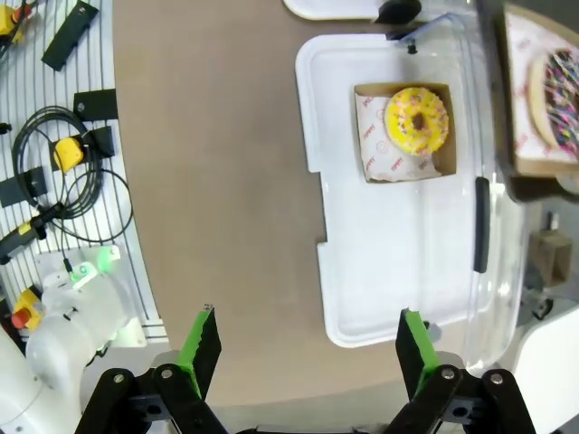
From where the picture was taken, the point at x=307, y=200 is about 18 in away.
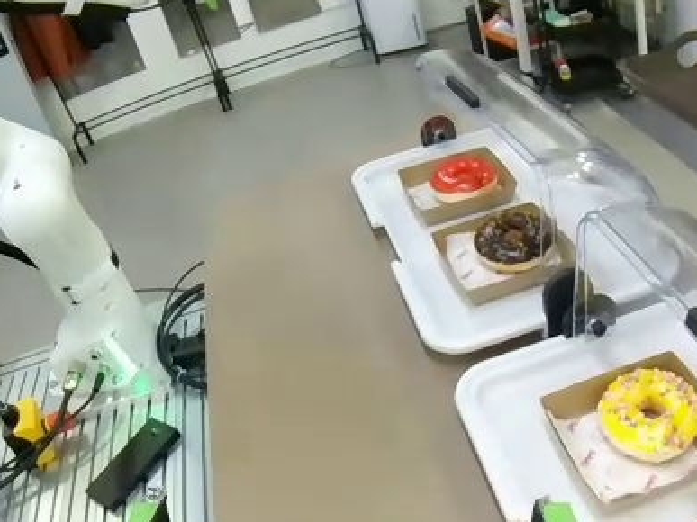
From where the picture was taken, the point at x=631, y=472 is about 20 in away.
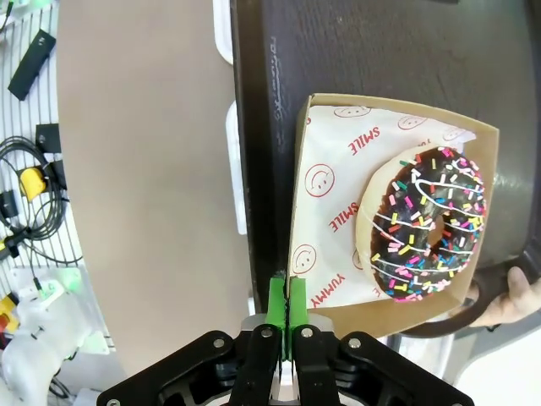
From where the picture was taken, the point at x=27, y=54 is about 17 in away.
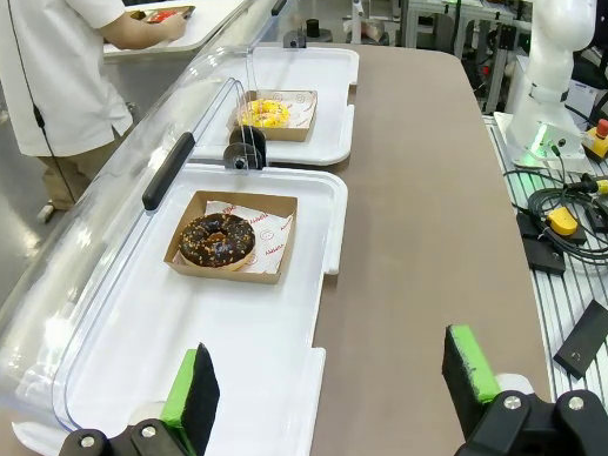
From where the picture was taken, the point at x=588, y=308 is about 24 in away.
